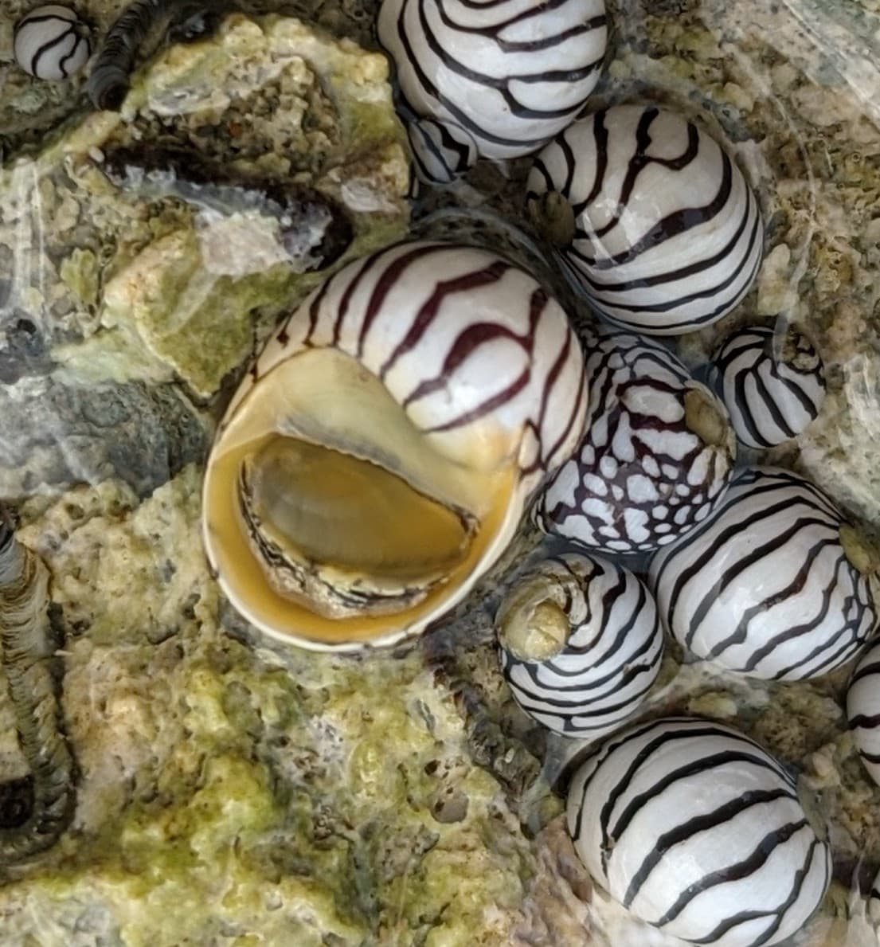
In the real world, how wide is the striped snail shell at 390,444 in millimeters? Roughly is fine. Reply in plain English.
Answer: Roughly 9 millimetres.
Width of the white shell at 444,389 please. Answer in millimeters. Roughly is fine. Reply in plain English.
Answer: Close to 8 millimetres.
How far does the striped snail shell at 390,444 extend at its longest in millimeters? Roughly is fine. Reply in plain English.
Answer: 13 millimetres.
